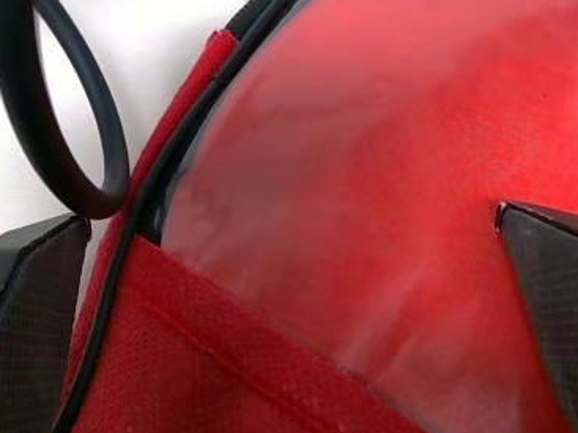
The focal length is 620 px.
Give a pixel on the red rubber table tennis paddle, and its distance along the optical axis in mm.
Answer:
(489, 133), 121 mm

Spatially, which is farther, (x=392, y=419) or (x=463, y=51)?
(x=463, y=51)

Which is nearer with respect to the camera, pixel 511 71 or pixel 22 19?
pixel 22 19

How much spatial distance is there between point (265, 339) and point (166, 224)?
0.03 meters

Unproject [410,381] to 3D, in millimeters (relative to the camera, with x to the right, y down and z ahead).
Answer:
(19, 25, 100)

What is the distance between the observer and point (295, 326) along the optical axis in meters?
0.10

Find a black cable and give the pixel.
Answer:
[40,40]

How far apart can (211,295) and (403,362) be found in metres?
0.03

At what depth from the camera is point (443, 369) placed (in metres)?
0.10

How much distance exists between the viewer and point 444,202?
4.51 inches

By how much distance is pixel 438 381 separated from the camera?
0.328 ft

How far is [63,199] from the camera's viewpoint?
0.306 ft

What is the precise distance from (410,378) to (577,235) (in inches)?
1.29

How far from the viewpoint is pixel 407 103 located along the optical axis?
12.2cm

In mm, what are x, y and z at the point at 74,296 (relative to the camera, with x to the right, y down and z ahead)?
(-30, 11, 86)

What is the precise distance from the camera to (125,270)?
102 mm

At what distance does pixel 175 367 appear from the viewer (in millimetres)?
96

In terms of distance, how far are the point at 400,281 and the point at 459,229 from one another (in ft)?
0.05
